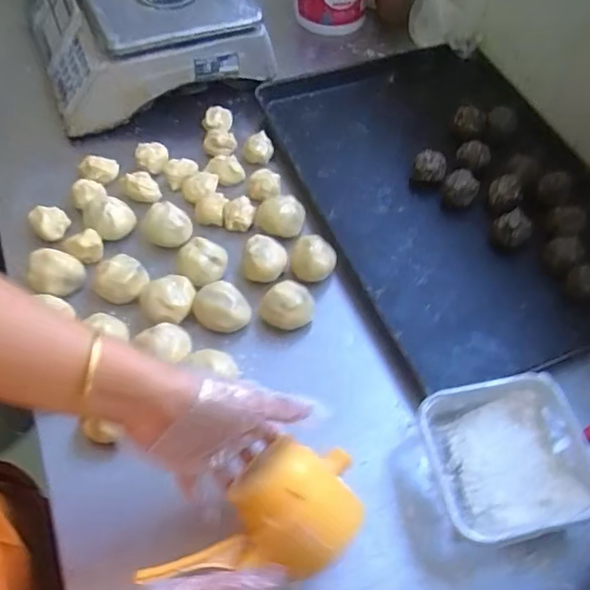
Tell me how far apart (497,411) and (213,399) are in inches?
12.84

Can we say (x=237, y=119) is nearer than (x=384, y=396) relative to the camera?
No

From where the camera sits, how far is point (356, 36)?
100.2 cm

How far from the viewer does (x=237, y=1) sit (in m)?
0.854

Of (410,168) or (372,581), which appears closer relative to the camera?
(372,581)

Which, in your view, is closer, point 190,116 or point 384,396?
point 384,396

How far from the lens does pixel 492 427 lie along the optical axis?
555 mm

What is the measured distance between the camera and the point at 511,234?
0.691 meters

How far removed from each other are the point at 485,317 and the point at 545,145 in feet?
0.967

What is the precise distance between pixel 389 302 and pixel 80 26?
613 millimetres

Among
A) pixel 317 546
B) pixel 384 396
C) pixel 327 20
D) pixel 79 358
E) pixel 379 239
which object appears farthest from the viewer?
pixel 327 20

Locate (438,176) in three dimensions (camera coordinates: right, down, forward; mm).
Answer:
(206, -167, 778)

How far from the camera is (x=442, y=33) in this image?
3.179ft

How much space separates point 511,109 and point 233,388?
0.673 m

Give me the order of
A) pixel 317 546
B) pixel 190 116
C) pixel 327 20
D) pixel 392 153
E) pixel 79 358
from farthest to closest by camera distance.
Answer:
pixel 327 20, pixel 190 116, pixel 392 153, pixel 317 546, pixel 79 358

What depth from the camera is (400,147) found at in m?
0.837

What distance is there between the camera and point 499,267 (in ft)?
2.300

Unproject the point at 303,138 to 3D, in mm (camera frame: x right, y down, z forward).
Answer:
(15, -231, 841)

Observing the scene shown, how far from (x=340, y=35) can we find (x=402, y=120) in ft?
0.832

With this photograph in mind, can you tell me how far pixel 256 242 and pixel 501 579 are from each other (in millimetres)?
467

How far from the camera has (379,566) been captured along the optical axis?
498mm

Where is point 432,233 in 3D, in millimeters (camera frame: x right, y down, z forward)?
(189, -83, 739)

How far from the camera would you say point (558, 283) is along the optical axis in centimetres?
68.3
